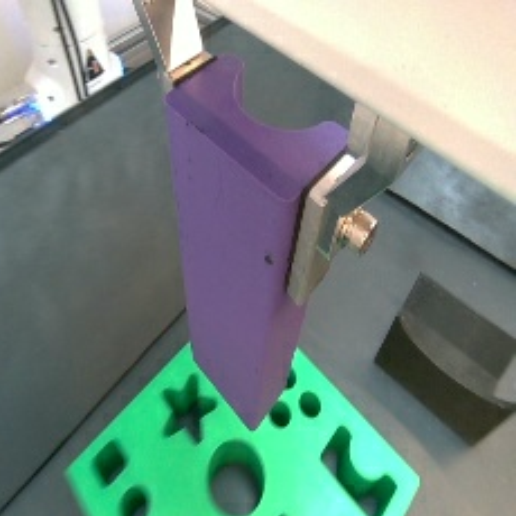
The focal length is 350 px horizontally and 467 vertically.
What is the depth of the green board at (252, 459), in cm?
32.5
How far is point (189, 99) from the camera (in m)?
0.135
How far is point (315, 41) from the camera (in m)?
0.074
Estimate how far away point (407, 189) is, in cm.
54.4
